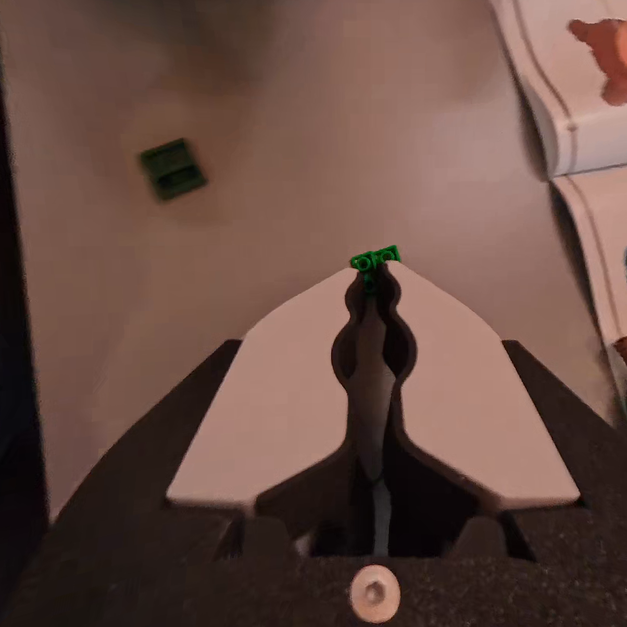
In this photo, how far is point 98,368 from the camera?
0.139 m

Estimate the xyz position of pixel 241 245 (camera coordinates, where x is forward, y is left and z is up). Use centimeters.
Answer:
(14.7, 2.3, 2.3)

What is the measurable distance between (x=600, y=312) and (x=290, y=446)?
0.140 metres

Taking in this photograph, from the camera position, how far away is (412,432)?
7.2 centimetres

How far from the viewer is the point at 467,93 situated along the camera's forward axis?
0.162 metres

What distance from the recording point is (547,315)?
150 millimetres

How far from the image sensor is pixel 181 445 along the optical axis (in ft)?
0.248

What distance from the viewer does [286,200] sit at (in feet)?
0.493

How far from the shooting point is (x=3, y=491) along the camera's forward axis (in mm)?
233

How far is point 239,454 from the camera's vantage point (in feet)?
0.239

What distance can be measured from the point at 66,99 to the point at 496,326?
16.6 centimetres

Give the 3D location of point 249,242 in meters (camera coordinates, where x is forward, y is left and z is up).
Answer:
(0.148, 0.020, 0.025)

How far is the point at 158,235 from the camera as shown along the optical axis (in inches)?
5.75

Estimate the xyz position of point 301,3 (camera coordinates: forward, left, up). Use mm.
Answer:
(162, 4, 120)
